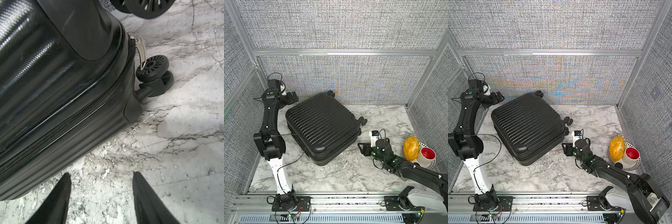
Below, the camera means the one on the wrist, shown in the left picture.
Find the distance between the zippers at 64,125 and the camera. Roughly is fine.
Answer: 5 in
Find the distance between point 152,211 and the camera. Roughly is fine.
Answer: 3 in
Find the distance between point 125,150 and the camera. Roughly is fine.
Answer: 9 in
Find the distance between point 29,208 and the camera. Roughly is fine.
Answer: 10 in
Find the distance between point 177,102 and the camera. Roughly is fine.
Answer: 9 in
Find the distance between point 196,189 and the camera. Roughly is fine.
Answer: 6 in
